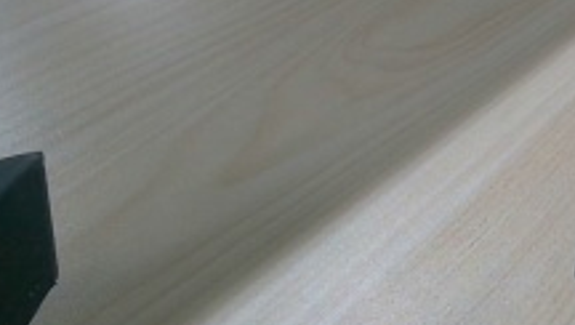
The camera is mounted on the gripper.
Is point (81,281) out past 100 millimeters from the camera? yep
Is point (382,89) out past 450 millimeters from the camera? nope
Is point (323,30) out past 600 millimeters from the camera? nope
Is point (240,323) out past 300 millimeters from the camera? nope
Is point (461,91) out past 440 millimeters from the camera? nope
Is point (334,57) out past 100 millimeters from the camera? yep
